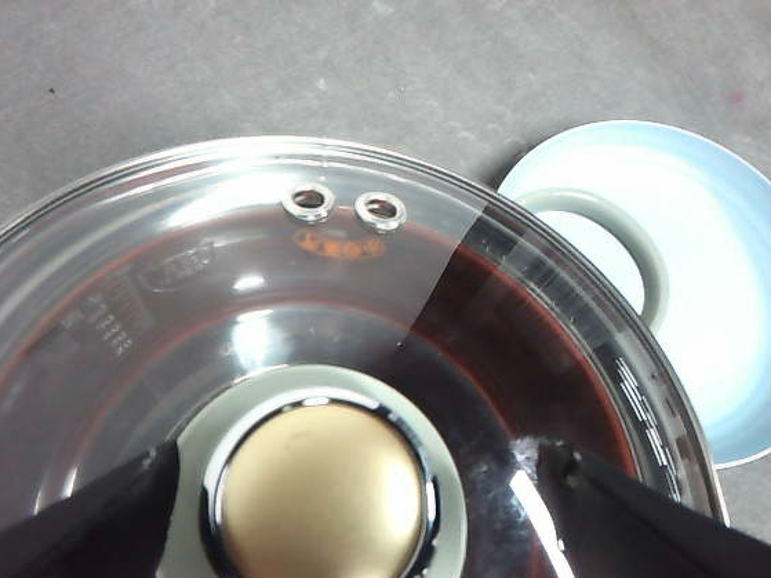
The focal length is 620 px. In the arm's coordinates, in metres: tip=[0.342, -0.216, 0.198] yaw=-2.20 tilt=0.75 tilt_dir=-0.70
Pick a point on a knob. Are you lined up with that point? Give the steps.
Knob: at (323, 509)
Spot straight below the gripper: (360, 458)
Error right in the image ≈ -0.008 m
Error up in the image ≈ -0.012 m
Image right, in the arm's axes = (cos(yaw), sin(yaw)) = (cos(-2.20), sin(-2.20)) = (-0.589, -0.808)
Image up, in the arm's axes = (-sin(yaw), cos(yaw)) = (0.808, -0.589)
Move = error right × image right + error up × image up = -0.008 × (-0.589, -0.808) + (-0.012) × (0.808, -0.589) = (-0.005, 0.014) m
New position = tip + move = (0.342, -0.216) + (-0.005, 0.014) = (0.337, -0.202) m
Distance to move = √((-0.005)² + 0.014²) = 0.015 m
Lined up (within 0.02 m)? 0.015 < 0.02, so yes
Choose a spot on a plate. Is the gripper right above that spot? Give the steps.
Plate: at (680, 276)
Spot straight below the gripper: (360, 458)
Error right in the image ≈ 0.199 m
Error up in the image ≈ 0.143 m
Image right, in the arm's axes = (cos(yaw), sin(yaw)) = (cos(-2.20), sin(-2.20)) = (-0.589, -0.808)
Image up, in the arm's axes = (-sin(yaw), cos(yaw)) = (0.808, -0.589)
Move = error right × image right + error up × image up = 0.199 × (-0.589, -0.808) + 0.143 × (0.808, -0.589) = (-0.002, -0.245) m
New position = tip + move = (0.342, -0.216) + (-0.002, -0.245) = (0.340, -0.461) m
Distance to move = √((-0.002)² + (-0.245)²) = 0.245 m
Lined up (within 0.02 m)? 0.245 ≥ 0.02, so no
